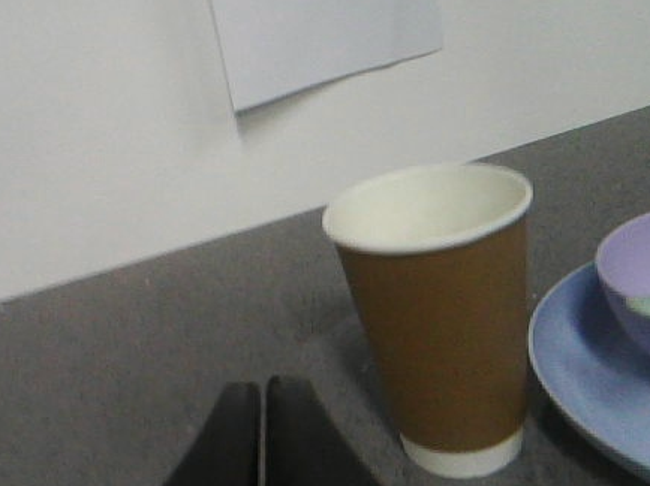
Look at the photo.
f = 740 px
**Determine whether the spot at (514, 371) is positioned at a distance of less than 20 in from the camera.**
yes

**Say the depth of the spot at (566, 347). (Unit: inches) No need to be exact. Digits only.**
15

**The cup near (442, 319) — depth, in inches? No need to be exact. Digits only.**
12

